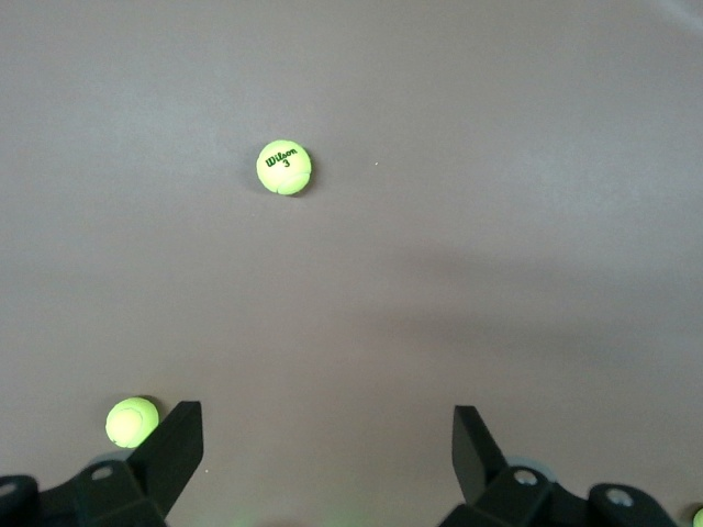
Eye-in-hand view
- What's the distance from my viewpoint to the spot at pixel (576, 97)? (in centimeters) Leave out the unit.
= 57.6
- the depth at the spot at pixel (189, 126)? (in centimeters) Leave out the unit.
= 56.6
- Is the spot at pixel (597, 468) more than 30 cm from where the picture was taken? Return a boolean.
= true
- How far from the camera would you say the spot at pixel (211, 282) is? (in centimeters) Leave out the unit.
= 60.3
- What's the depth to the spot at pixel (63, 155)? (in centimeters) Leave out the unit.
= 56.7
- Depth to the spot at pixel (181, 148), please. (in centimeters) Leave out the unit.
= 57.0
- depth of the spot at pixel (427, 134)
(in centimeters) Leave out the unit.
= 57.8
